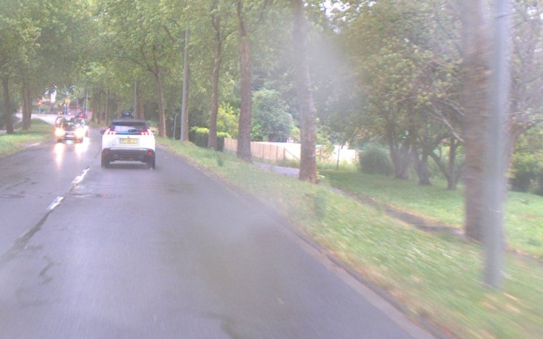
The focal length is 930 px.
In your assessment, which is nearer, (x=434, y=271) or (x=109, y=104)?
(x=434, y=271)

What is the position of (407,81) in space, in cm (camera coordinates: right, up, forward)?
(500, 312, 3494)

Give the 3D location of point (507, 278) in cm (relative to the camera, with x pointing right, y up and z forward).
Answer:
(213, -94, 877)

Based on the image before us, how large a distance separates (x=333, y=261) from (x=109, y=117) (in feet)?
62.1

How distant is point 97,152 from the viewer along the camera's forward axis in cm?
2874

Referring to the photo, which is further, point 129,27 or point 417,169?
point 129,27

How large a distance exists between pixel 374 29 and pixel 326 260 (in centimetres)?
3000

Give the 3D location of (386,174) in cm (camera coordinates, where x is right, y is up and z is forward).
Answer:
(672, -28, 5585)

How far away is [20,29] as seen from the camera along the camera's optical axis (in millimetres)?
44447

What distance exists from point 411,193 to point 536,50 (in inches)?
306

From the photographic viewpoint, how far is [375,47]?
38703 mm

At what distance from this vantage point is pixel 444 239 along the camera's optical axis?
498 inches

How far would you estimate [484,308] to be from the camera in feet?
24.8

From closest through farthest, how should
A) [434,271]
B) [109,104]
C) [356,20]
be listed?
[434,271]
[109,104]
[356,20]

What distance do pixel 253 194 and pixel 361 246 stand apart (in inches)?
352

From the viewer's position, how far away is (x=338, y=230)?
12.7m

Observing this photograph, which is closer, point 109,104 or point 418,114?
point 109,104

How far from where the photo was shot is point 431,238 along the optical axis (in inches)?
497

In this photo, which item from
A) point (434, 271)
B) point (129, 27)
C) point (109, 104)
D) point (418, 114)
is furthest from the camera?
point (129, 27)

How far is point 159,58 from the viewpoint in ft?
221

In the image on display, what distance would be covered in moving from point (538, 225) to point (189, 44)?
36648 mm

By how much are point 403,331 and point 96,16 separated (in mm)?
61593

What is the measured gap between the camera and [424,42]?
43.6 metres
